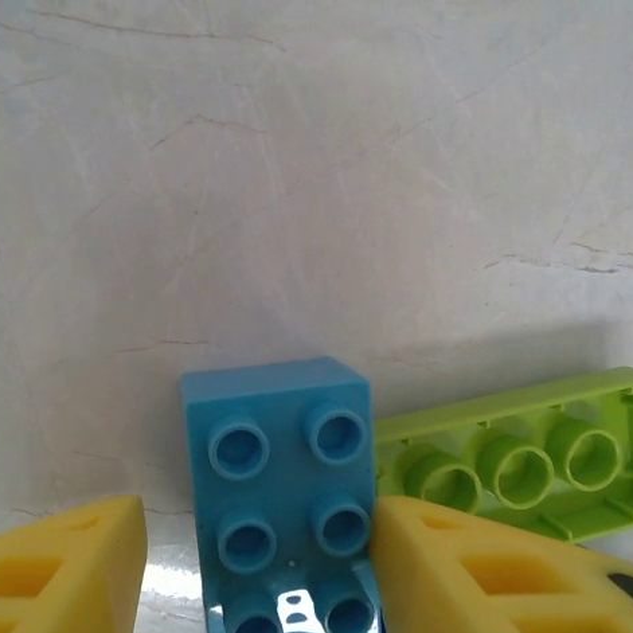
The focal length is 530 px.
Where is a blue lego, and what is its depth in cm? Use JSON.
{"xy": [278, 433], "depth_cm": 8.7}
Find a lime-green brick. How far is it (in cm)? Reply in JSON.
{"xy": [562, 460], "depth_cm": 10.6}
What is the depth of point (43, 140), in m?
0.093
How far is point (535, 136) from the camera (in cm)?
10.8
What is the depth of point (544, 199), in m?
0.111
